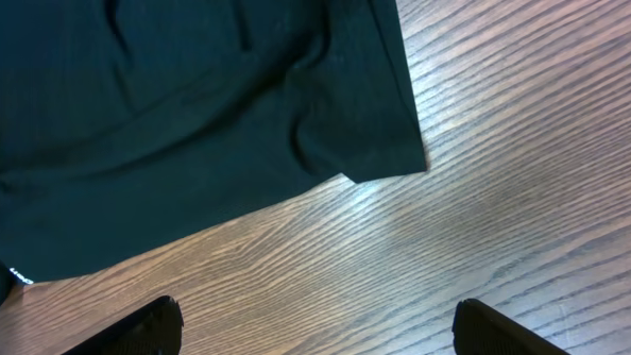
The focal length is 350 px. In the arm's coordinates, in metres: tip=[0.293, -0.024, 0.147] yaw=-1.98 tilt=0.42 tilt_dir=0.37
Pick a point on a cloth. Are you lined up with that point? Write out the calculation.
Cloth: pixel (174, 111)
Where the gripper would land: (384, 210)
Offset right in the picture ≈ -0.176 m
Offset up in the picture ≈ 0.073 m
Picture right, in the arm's axes = (cos(yaw), sin(yaw)) = (cos(-1.98), sin(-1.98)) = (-0.398, -0.917)
Picture up, in the arm's axes = (-sin(yaw), cos(yaw)) = (0.917, -0.398)
Move = offset right · picture right + offset up · picture up = -0.176 · (-0.398, -0.917) + 0.073 · (0.917, -0.398) = (0.137, 0.132) m
Goal = tip + move = (0.293, -0.024) + (0.137, 0.132) = (0.430, 0.108) m
Distance to move = √(0.137² + 0.132²) = 0.190 m
Lined up (within 0.02 m)? 0.190 ≥ 0.02, so no
